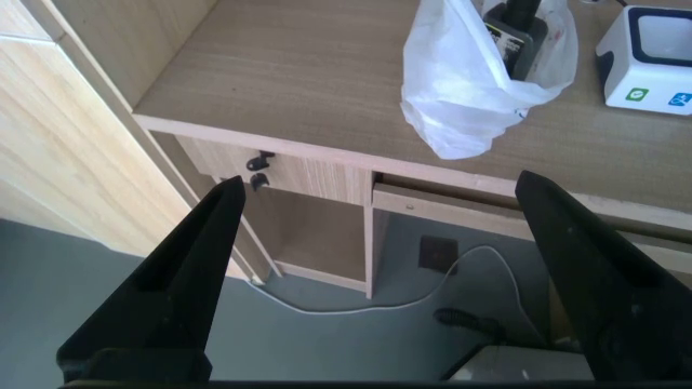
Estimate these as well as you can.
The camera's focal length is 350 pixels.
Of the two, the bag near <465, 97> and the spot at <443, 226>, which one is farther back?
The farther one is the spot at <443, 226>.
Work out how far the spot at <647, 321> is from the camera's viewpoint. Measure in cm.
Roughly 7 cm.
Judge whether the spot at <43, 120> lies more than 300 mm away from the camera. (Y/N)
Y
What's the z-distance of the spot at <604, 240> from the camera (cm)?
Roughly 9 cm from the viewpoint.
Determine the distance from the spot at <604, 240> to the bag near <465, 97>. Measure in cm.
Straight line: 26 cm.
